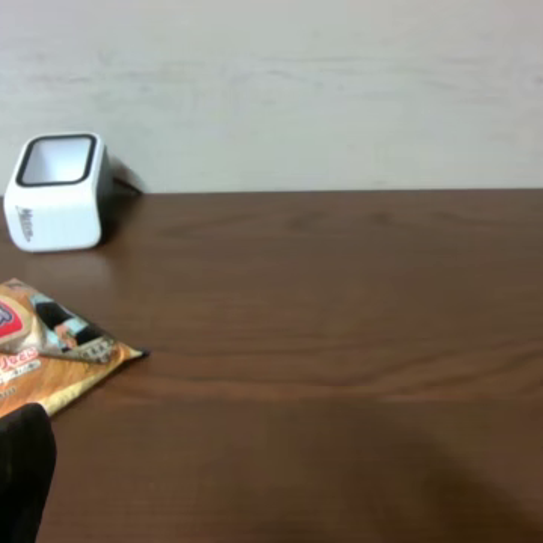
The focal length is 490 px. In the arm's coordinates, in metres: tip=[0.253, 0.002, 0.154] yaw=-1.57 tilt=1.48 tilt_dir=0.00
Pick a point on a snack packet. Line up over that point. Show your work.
Snack packet: pixel (5, 352)
Spot straight below the gripper: below the picture
Offset right in the picture ≈ -0.179 m
Offset up in the picture ≈ 0.166 m
Picture right, in the arm's axes = (cos(yaw), sin(yaw)) = (cos(-1.57), sin(-1.57)) = (0.001, -1.000)
Picture up, in the arm's axes = (-sin(yaw), cos(yaw)) = (1.000, 0.001)
Move = offset right × picture right + offset up × picture up = -0.179 × (0.001, -1.000) + 0.166 × (1.000, 0.001) = (0.166, 0.179) m
New position = tip + move = (0.253, 0.002) + (0.166, 0.179) = (0.419, 0.181) m
Length of the move = √(0.166² + 0.179²) = 0.244 m
Lined up before moving (within 0.02 m)? 0.244 ≥ 0.02, so no
